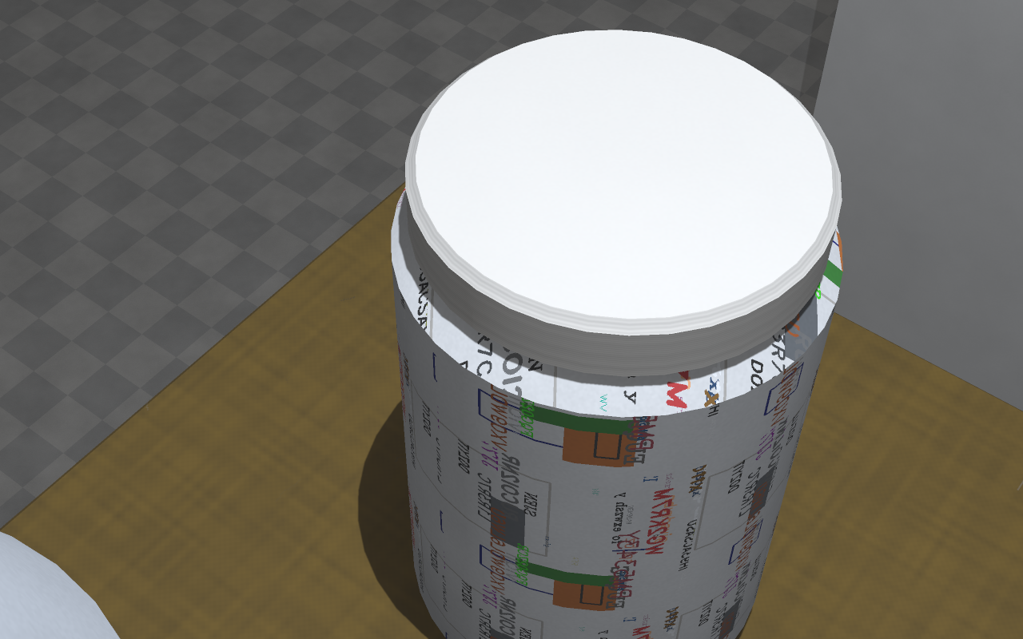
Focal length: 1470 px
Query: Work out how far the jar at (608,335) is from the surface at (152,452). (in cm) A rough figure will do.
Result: 19
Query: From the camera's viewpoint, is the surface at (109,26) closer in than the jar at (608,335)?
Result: no
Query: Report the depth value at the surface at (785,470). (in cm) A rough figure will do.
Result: 30
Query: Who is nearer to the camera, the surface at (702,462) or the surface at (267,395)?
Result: surface at (702,462)
